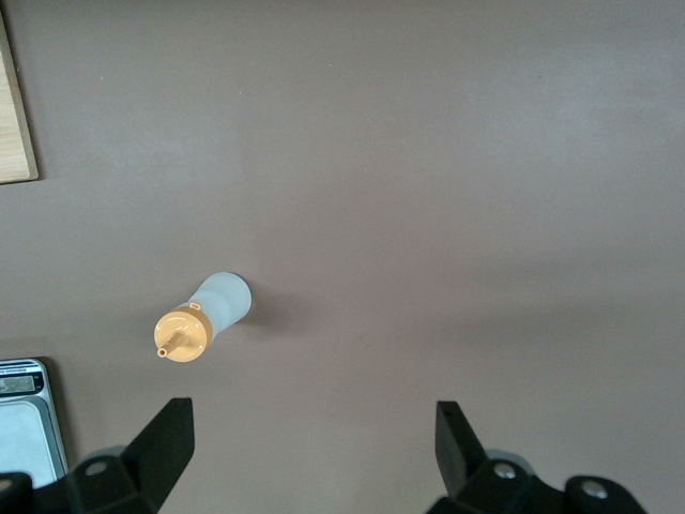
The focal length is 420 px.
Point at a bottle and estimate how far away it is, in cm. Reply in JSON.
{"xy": [186, 331], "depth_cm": 40.4}
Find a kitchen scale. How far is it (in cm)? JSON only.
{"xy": [32, 450], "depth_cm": 56.7}
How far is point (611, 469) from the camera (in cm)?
59.6
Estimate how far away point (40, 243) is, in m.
0.556
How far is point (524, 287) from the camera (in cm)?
55.4
